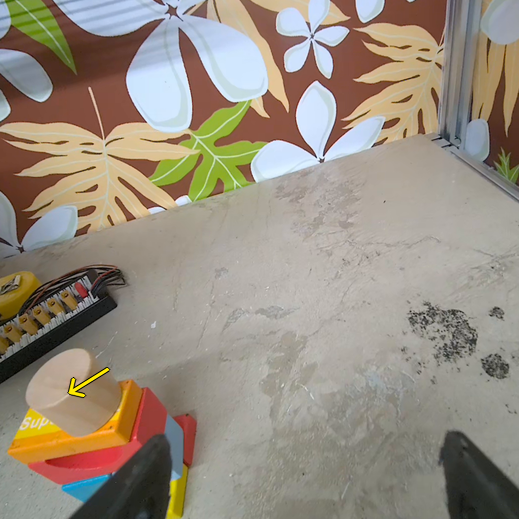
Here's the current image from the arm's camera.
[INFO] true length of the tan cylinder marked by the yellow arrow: 1.6 in.
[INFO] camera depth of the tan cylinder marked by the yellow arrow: 5.9 in.
